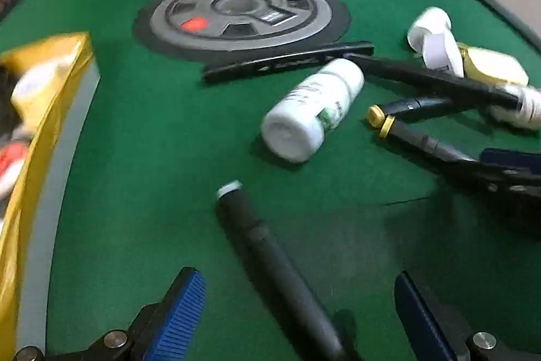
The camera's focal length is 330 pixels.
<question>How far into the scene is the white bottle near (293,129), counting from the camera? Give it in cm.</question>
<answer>17.2 cm</answer>
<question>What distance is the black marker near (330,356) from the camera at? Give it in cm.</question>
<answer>12.4 cm</answer>
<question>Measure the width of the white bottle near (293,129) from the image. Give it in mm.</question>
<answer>31 mm</answer>
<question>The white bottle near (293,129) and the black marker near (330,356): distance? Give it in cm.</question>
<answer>11.2 cm</answer>
